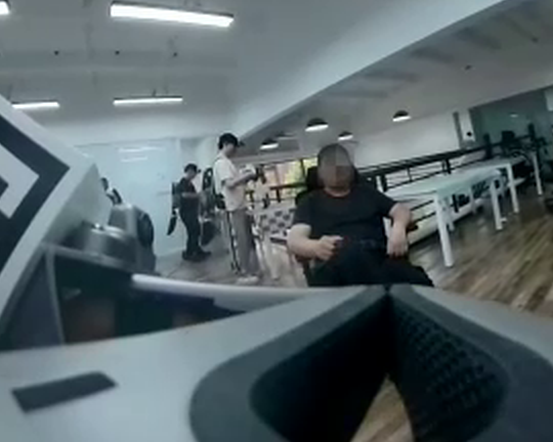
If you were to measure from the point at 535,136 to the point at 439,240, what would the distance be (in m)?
2.70

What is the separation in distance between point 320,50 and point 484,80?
9.621ft

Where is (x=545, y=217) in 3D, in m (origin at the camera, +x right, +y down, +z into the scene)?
(3.039, 0.152, 2.739)

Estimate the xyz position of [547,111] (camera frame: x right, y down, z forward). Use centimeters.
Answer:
(431.8, -159.6, 348.0)

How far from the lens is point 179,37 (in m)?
4.63

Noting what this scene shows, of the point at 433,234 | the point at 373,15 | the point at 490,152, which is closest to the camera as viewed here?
the point at 373,15

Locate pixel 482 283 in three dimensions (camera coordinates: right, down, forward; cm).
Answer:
(149.9, 56.4, 205.4)

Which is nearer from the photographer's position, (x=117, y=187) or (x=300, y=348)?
(x=300, y=348)

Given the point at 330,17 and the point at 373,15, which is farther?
the point at 330,17

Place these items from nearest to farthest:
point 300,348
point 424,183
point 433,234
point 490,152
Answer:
1. point 300,348
2. point 424,183
3. point 433,234
4. point 490,152

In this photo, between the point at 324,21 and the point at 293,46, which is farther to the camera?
the point at 293,46

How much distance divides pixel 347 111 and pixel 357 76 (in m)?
1.56

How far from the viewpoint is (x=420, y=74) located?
13.682ft

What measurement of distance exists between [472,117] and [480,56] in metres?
1.13

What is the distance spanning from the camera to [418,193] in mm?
2624

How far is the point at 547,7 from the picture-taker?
2.70 m

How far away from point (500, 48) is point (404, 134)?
237.9 cm

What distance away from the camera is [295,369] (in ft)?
0.25

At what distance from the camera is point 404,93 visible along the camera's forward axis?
4.38 m

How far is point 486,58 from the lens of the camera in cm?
380.5

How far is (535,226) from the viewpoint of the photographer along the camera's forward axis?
8.755ft

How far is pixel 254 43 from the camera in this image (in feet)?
16.26

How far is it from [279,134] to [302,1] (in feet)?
7.49
